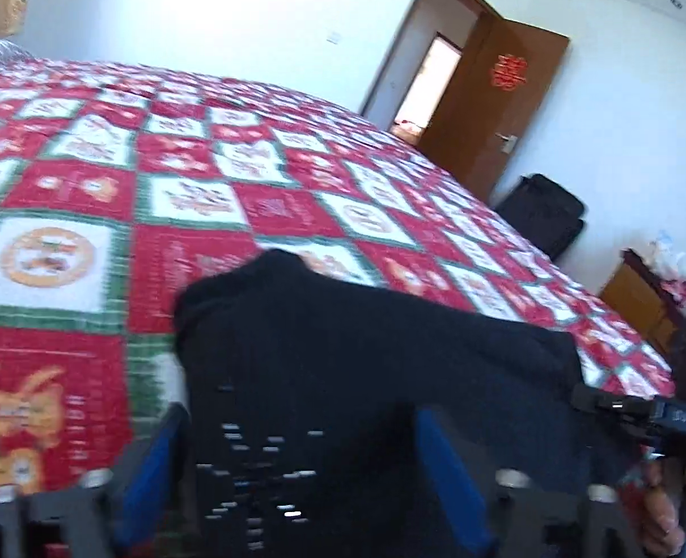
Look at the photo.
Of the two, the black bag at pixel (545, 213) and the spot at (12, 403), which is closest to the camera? spot at (12, 403)
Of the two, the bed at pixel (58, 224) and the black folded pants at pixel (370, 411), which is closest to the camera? black folded pants
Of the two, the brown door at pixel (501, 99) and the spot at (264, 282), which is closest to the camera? spot at (264, 282)
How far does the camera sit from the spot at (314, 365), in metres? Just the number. 0.101
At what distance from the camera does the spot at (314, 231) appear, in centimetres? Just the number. 27.8
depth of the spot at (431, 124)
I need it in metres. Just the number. 2.893
